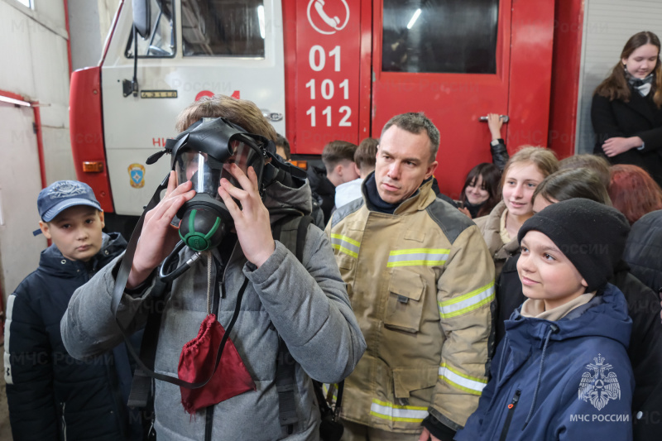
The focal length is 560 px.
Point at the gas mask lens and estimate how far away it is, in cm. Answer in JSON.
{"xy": [215, 169], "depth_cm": 95.9}
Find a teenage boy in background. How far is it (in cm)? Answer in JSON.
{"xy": [39, 339], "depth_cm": 152.6}
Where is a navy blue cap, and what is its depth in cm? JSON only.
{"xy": [64, 198], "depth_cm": 160.4}
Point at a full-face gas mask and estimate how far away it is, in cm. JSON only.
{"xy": [206, 175], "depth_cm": 96.4}
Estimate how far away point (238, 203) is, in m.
0.968
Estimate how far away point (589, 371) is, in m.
1.122
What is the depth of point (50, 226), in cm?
160.9
